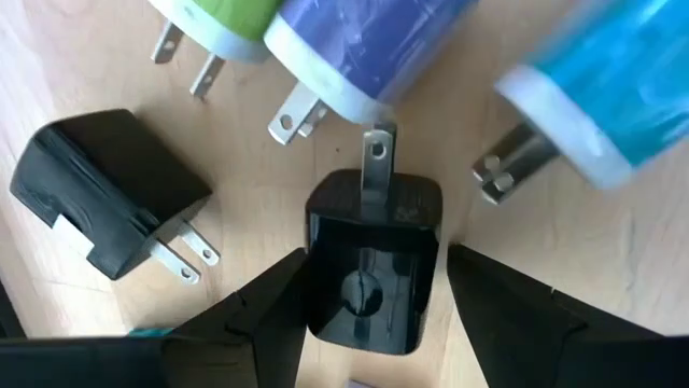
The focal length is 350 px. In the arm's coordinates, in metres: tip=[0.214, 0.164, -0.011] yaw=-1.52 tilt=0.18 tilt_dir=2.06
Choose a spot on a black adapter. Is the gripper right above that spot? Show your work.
Black adapter: at (375, 262)
Spot straight below the gripper: (379, 258)
Offset right in the picture ≈ 0.001 m
Offset up in the picture ≈ 0.012 m
Picture right, in the arm's axes = (cos(yaw), sin(yaw)) = (cos(-1.52), sin(-1.52)) = (0.051, -0.999)
Picture up, in the arm's axes = (-sin(yaw), cos(yaw)) = (0.999, 0.051)
Move = offset right × picture right + offset up × picture up = 0.001 × (0.051, -0.999) + 0.012 × (0.999, 0.051) = (0.012, 0.000) m
Target = tip + move = (0.214, 0.164) + (0.012, 0.000) = (0.226, 0.164) m
Length of the move = √(0.012² + 0.000²) = 0.012 m
Lined up (within 0.02 m)? 0.012 < 0.02, so yes
